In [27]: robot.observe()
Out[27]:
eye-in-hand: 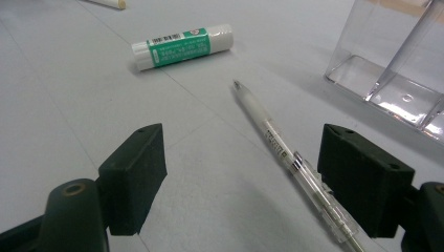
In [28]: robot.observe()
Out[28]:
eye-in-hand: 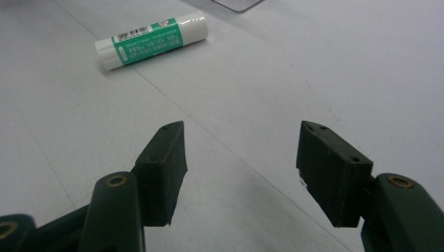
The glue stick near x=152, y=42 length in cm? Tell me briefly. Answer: 9.7 centimetres end to end.
